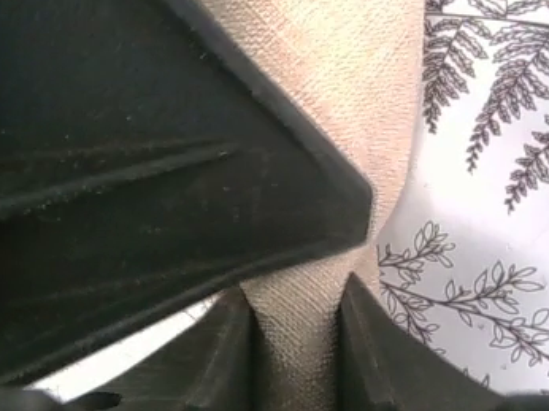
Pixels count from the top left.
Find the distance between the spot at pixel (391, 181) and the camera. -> I'd say 14.4 centimeters.
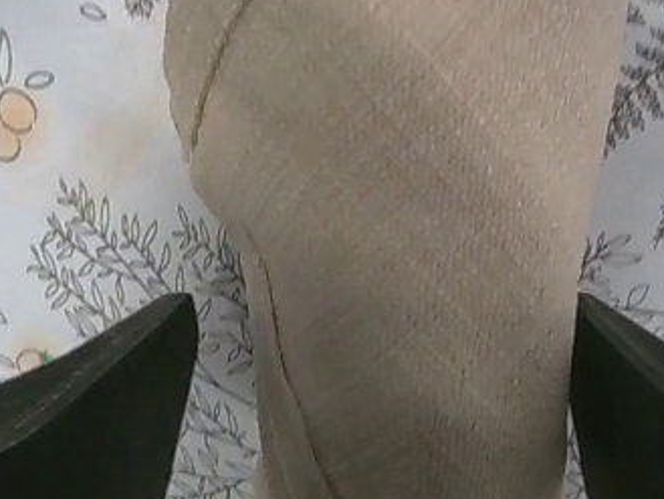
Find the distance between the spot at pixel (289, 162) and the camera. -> I'd say 11.2 centimeters.
